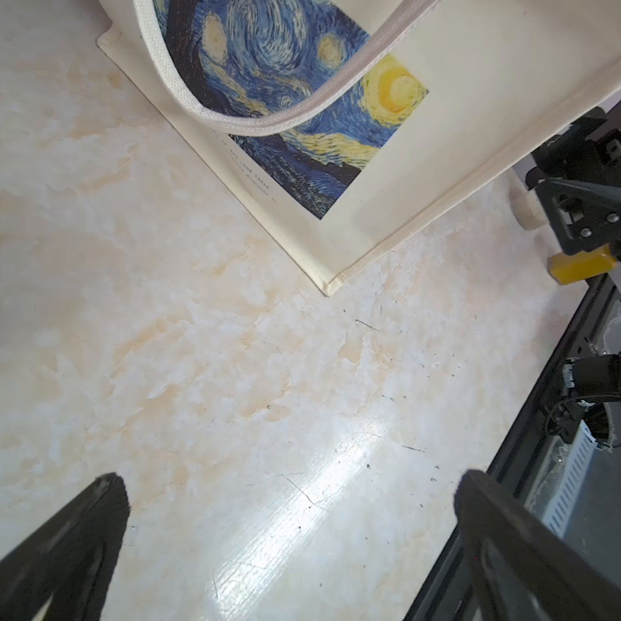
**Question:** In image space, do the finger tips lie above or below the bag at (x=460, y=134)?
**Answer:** below

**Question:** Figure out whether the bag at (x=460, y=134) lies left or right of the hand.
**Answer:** right

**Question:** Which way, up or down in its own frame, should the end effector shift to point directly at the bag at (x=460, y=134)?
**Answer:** up

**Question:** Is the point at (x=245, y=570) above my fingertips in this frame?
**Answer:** no

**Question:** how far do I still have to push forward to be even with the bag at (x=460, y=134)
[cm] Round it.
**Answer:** 19

